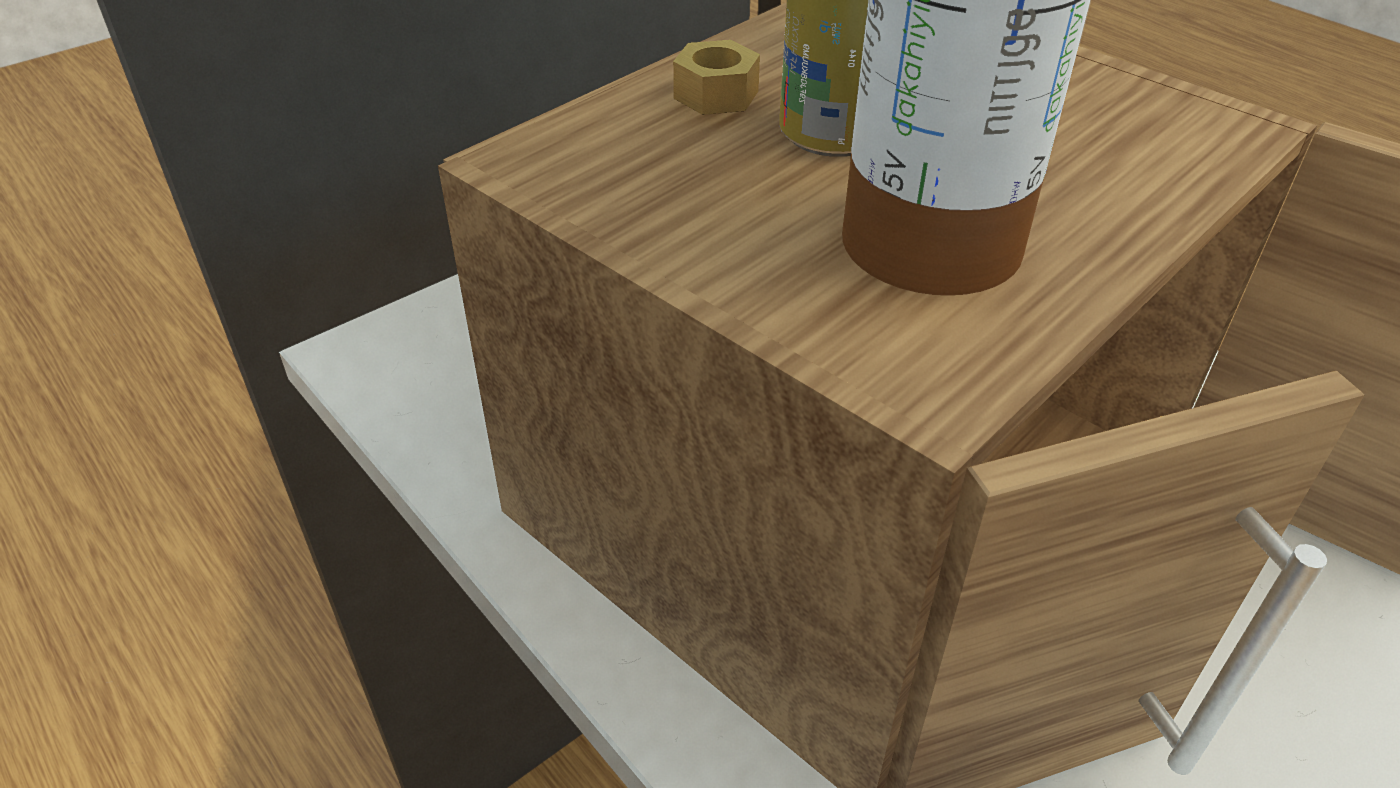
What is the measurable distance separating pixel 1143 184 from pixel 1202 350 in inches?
6.92

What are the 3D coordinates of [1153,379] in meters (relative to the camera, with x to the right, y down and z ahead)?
(0.278, -0.009, 0.649)

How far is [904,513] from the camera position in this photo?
0.379m

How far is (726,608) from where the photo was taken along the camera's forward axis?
1.677 ft

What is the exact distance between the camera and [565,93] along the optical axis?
3.041ft

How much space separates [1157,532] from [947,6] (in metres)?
0.207

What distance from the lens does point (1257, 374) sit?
0.608 meters

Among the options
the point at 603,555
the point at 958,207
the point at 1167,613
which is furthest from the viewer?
the point at 603,555

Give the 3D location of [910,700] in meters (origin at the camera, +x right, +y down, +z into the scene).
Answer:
(0.089, 0.130, 0.448)

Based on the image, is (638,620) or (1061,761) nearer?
(1061,761)

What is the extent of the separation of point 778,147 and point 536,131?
11.8 centimetres

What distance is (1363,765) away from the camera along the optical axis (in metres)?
0.535

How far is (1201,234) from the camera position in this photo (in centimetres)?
45.3

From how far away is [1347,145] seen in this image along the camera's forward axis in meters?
0.514

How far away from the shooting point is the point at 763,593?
1.570 ft

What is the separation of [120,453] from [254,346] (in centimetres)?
136.6
